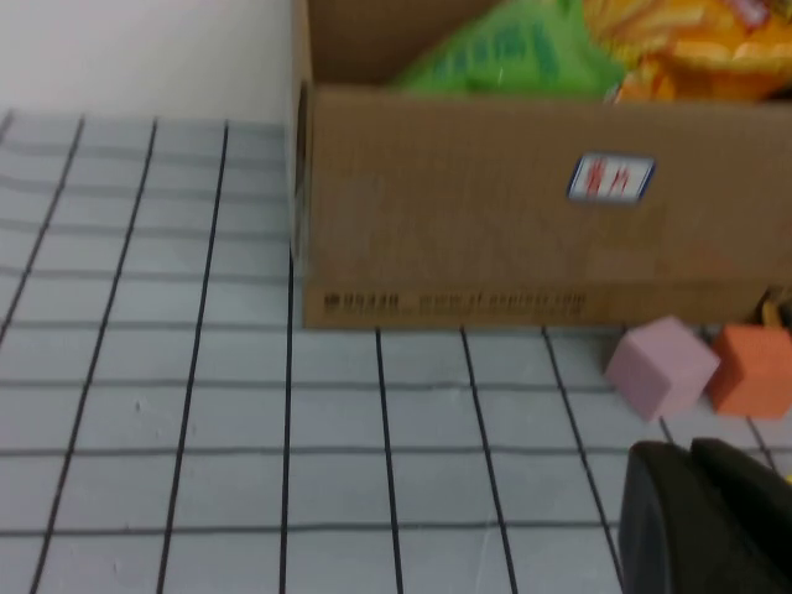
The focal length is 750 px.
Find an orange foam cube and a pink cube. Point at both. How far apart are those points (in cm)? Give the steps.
Orange foam cube: pixel (751, 380), depth ≈ 38.5 cm
Pink cube: pixel (661, 368), depth ≈ 37.5 cm
Offset across the image ≈ 5.0 cm
Depth offset = 38.5 - 37.5 = 1.0 cm
Straight-line distance = √(offset across the image² + depth offset²) = √(5.0² + 1.0²) = 5.1 cm
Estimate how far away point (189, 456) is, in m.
0.353
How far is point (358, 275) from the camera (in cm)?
38.5
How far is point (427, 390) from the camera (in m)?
0.394
